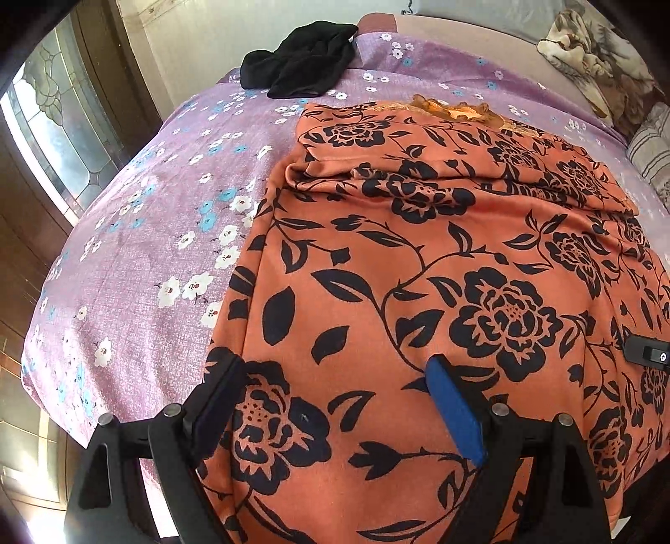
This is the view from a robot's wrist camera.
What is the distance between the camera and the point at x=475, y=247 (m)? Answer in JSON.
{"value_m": 0.148}
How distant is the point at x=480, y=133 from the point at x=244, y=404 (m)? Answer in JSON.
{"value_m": 0.318}
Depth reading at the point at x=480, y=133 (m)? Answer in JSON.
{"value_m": 0.209}
